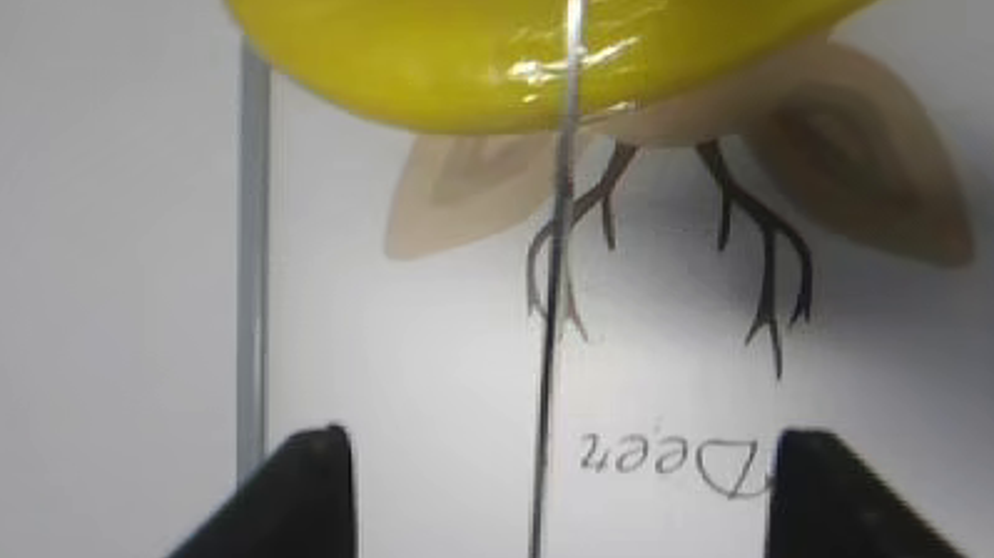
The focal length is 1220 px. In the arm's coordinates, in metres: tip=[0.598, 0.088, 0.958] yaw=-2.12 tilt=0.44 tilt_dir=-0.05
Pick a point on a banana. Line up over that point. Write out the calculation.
Banana: at (404, 48)
Where the gripper would land: (706, 350)
Error right in the image ≈ -0.062 m
Error up in the image ≈ 0.067 m
Image right, in the arm's axes = (cos(yaw), sin(yaw)) = (cos(-2.12), sin(-2.12)) = (-0.522, -0.853)
Image up, in the arm's axes = (-sin(yaw), cos(yaw)) = (0.853, -0.522)
Move = error right · image right + error up · image up = -0.062 · (-0.522, -0.853) + 0.067 · (0.853, -0.522) = (0.090, 0.018) m
New position = tip + move = (0.598, 0.088) + (0.090, 0.018) = (0.688, 0.106) m
Length of the move = √(0.090² + 0.018²) = 0.092 m
Already lined up (within 0.02 m)? 0.092 ≥ 0.02, so no
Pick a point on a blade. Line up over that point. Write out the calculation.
Blade: at (564, 185)
Where the gripper would land: (706, 350)
Error right in the image ≈ -0.033 m
Error up in the image ≈ 0.039 m
Image right, in the arm's axes = (cos(yaw), sin(yaw)) = (cos(-2.12), sin(-2.12)) = (-0.522, -0.853)
Image up, in the arm's axes = (-sin(yaw), cos(yaw)) = (0.853, -0.522)
Move = error right · image right + error up · image up = -0.033 · (-0.522, -0.853) + 0.039 · (0.853, -0.522) = (0.050, 0.008) m
New position = tip + move = (0.598, 0.088) + (0.050, 0.008) = (0.648, 0.096) m
Length of the move = √(0.050² + 0.008²) = 0.051 m
Already lined up (within 0.02 m)? 0.051 ≥ 0.02, so no
